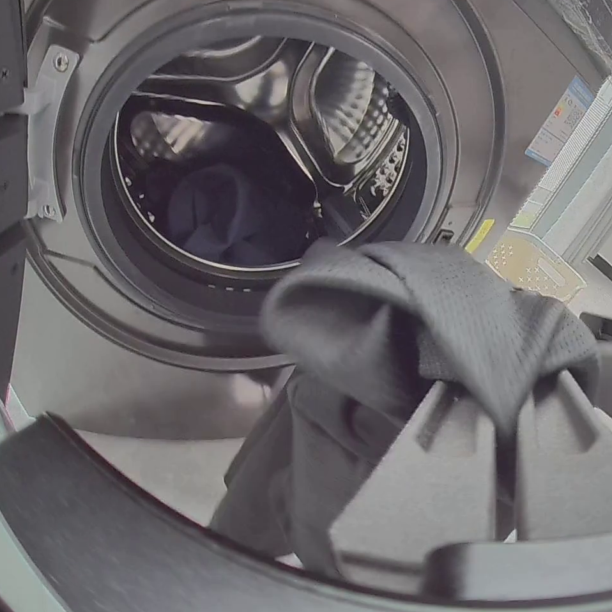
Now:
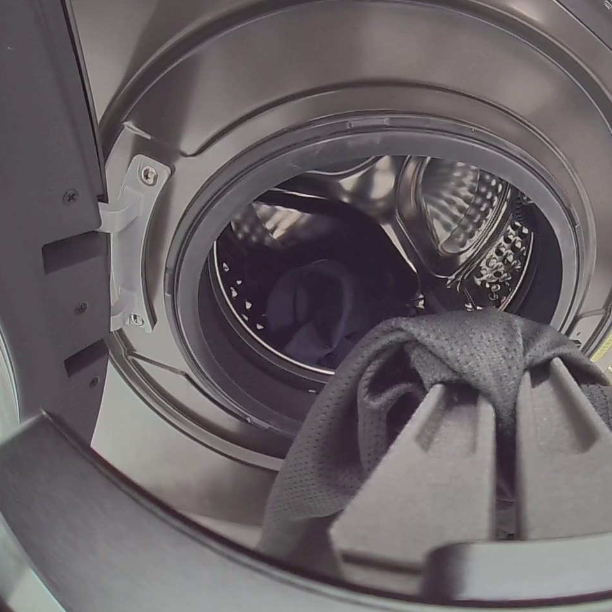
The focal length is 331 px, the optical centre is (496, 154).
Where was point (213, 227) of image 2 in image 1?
[114, 105]
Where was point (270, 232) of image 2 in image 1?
[170, 146]
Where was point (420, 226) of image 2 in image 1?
[315, 135]
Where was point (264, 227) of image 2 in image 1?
[165, 142]
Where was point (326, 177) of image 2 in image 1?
[222, 82]
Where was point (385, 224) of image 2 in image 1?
[281, 132]
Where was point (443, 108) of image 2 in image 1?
out of view
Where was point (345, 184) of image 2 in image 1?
[240, 90]
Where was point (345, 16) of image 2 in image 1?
out of view
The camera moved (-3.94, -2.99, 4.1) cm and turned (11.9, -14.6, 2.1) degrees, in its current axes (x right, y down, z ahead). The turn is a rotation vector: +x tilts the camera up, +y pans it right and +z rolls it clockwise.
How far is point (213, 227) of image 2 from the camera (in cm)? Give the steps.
Same point in image 1: (114, 105)
Lens distortion: too large to triangulate
Depth ≈ 14.8 cm
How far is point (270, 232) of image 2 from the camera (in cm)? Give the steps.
Same point in image 1: (170, 146)
Lens distortion: too large to triangulate
Depth ≈ 43.3 cm
